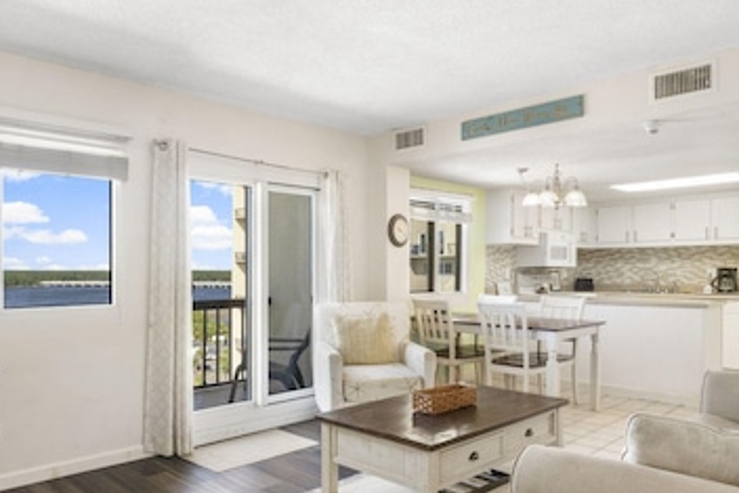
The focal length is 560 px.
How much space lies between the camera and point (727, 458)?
1.47 metres

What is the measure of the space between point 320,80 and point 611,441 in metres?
3.22

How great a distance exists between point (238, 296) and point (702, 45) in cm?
343

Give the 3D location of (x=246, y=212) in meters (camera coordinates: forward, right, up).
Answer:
(4.34, -0.99, 0.26)

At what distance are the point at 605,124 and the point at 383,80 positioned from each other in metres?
1.48

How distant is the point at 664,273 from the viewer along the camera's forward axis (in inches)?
302

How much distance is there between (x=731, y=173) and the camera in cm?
574

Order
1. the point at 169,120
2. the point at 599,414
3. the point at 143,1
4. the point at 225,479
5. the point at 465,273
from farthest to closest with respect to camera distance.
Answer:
the point at 465,273
the point at 599,414
the point at 169,120
the point at 225,479
the point at 143,1

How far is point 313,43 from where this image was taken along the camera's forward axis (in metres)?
3.09

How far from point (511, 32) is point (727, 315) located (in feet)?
15.2

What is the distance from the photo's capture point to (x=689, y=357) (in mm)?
5064

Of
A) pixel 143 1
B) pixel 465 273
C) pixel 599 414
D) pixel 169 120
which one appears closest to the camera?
pixel 143 1

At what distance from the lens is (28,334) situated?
305cm

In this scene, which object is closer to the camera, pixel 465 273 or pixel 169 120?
pixel 169 120

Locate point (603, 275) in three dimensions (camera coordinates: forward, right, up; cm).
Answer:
(816, 326, -44)

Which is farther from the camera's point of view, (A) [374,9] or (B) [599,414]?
(B) [599,414]

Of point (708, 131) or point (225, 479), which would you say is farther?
point (708, 131)

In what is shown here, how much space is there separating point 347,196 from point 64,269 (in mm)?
2463

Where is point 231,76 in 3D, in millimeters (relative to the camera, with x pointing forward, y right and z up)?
(3549, -894, 1080)

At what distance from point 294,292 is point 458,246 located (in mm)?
2694

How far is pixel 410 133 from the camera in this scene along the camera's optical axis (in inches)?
194

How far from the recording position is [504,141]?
4.34 meters

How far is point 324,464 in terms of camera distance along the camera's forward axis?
8.95ft
